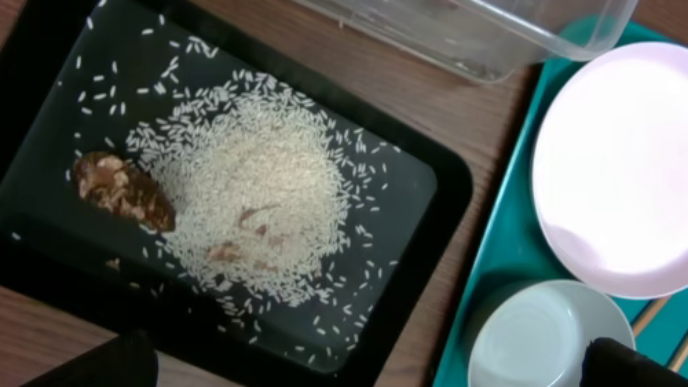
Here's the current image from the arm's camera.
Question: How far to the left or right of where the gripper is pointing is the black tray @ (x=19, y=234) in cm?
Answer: It comes to 21.7 cm left.

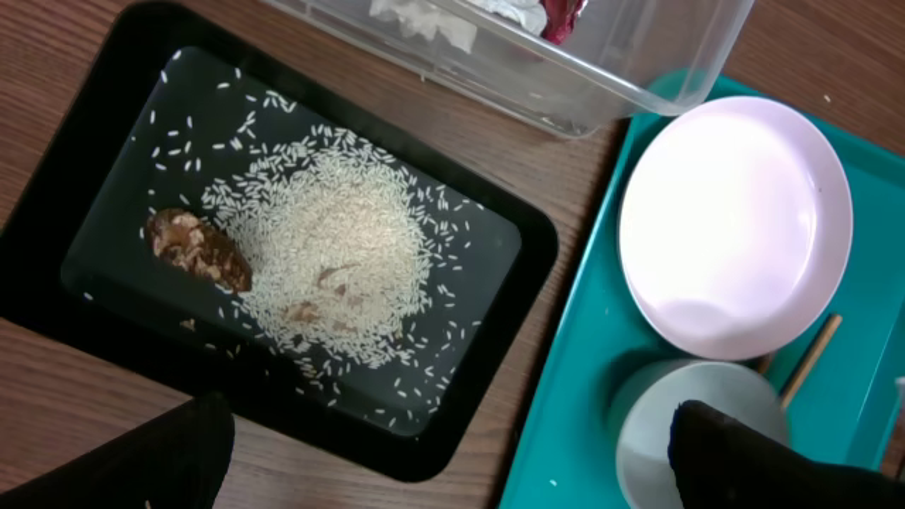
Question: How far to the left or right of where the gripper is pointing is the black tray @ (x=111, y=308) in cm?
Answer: It comes to 20.7 cm left.

